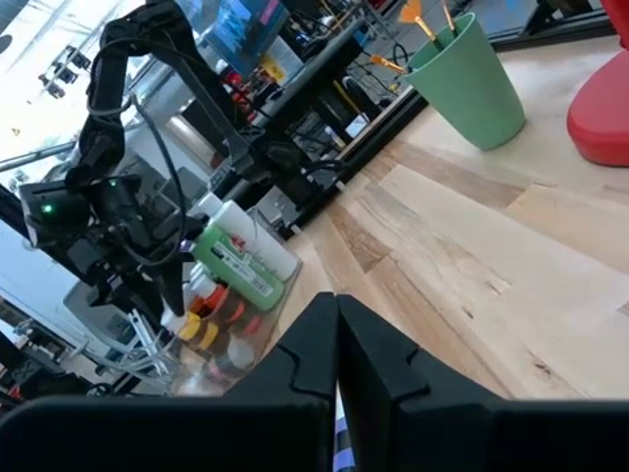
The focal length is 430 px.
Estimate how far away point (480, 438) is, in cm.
3.8
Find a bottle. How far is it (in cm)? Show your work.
Pixel: (231, 218)
Endpoints: (203, 196), (294, 271)
Apparent size = sqrt((294 - 203)**2 + (271 - 196)**2) = 118 px
True size ~ 16.8 cm
Depth = focal length * true size / apparent size = 430 * 16.8 / 118 = 61.2 cm
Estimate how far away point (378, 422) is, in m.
0.068
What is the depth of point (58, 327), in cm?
355.3
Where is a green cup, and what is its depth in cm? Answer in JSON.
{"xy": [457, 76], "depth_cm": 40.7}
